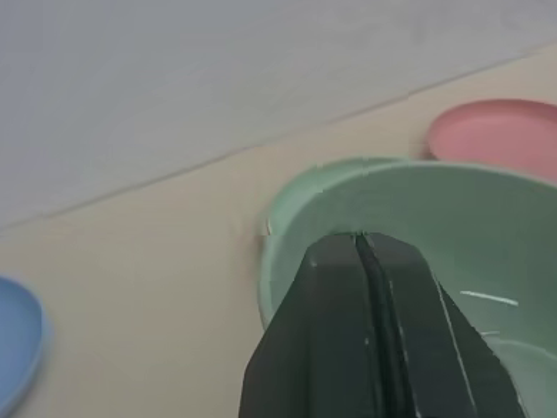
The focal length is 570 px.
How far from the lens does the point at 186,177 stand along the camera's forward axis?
65.6 cm

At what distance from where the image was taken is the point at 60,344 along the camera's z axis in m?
0.46

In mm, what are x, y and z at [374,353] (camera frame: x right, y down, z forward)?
(11, 16, 64)

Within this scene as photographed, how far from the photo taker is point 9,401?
0.40 m

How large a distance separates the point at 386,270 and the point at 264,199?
1.744 feet

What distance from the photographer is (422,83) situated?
0.76m

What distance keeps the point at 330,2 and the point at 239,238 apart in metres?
0.30

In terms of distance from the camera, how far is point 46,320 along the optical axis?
47.3cm

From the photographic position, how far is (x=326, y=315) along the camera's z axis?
0.07 metres

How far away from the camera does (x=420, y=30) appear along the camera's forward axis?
2.361 ft

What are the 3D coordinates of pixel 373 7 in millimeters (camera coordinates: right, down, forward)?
(115, -243, 674)

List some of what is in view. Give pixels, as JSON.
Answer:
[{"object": "bowl", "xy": [547, 298]}, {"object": "flat mint-green plate", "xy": [300, 193]}]

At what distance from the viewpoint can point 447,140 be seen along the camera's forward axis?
65.6 centimetres

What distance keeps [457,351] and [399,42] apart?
702 mm

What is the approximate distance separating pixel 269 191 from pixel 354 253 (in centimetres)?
53.5
